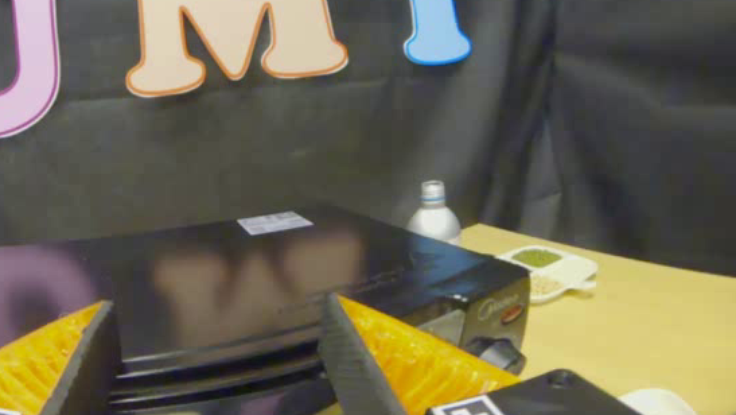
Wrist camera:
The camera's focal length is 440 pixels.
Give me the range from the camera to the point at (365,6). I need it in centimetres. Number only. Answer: 68.4
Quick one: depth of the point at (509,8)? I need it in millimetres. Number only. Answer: 819
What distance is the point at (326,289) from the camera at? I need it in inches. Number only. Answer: 8.1
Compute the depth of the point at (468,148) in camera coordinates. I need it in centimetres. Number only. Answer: 83.8
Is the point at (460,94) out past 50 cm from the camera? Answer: yes
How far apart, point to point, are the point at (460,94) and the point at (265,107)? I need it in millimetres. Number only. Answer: 389
